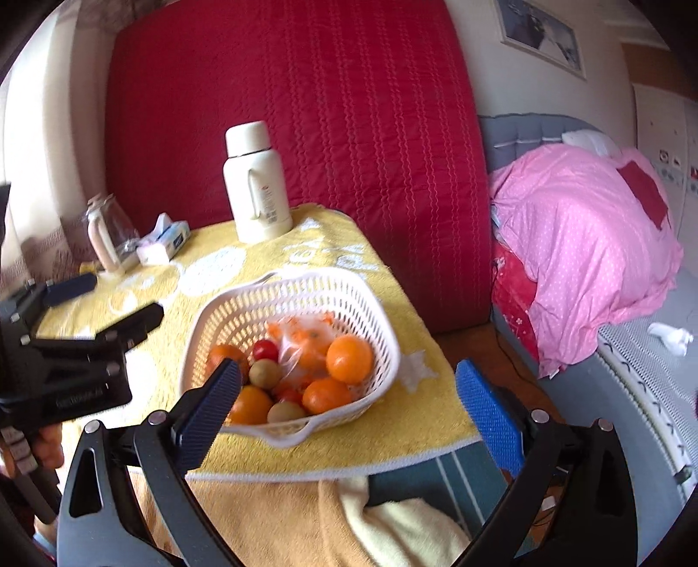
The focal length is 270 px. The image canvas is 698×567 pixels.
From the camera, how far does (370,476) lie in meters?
0.165

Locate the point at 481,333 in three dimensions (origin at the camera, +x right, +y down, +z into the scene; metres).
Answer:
(0.663, 0.232, 1.179)

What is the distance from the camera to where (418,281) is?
44.30 inches

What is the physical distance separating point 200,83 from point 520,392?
1846 millimetres

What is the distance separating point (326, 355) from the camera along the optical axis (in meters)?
0.224

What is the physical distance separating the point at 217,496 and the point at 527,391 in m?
1.135

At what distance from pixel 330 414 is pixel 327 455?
0.223 feet

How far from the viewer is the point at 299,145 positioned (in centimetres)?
92.3

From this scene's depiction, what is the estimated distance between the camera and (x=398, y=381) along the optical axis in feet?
0.786

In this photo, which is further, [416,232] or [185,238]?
[416,232]

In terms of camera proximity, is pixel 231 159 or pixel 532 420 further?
pixel 231 159

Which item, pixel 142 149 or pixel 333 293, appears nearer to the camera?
pixel 333 293

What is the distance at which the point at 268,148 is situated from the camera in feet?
1.535

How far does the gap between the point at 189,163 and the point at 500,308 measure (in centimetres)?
151.0

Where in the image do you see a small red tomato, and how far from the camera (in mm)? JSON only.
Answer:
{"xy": [265, 349], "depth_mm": 250}

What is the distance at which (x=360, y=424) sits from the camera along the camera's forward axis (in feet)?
0.663

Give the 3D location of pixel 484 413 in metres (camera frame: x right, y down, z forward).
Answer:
(0.050, 0.046, 0.080)

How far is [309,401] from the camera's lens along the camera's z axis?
19.1cm
